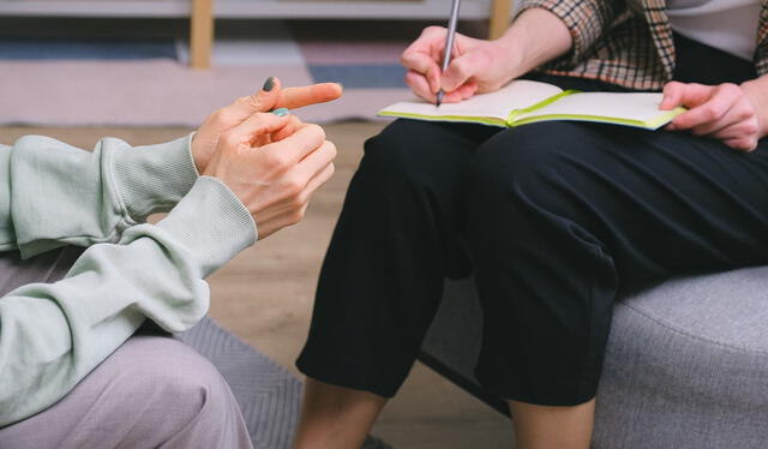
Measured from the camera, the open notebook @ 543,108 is 145.7 centimetres away.
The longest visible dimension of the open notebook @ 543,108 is 27.0 centimetres.
